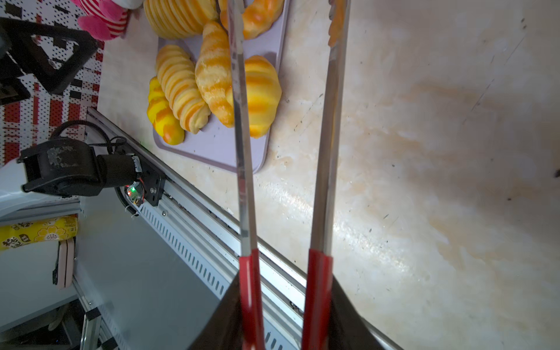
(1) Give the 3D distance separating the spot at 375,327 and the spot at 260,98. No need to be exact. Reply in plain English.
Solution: The spot at 260,98 lies at a distance from the spot at 375,327 of about 26 centimeters.
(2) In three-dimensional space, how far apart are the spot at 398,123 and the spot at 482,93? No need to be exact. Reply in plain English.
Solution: The spot at 398,123 and the spot at 482,93 are 6 centimeters apart.
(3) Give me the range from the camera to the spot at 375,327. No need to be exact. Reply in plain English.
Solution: From the lens, the spot at 375,327 is about 21 centimeters away.
